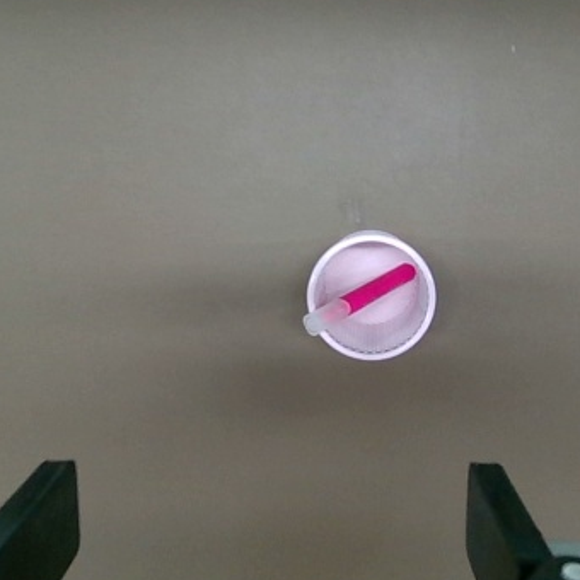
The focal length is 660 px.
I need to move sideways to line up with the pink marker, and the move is 7.5 cm right.
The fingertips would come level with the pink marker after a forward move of 35.2 cm.
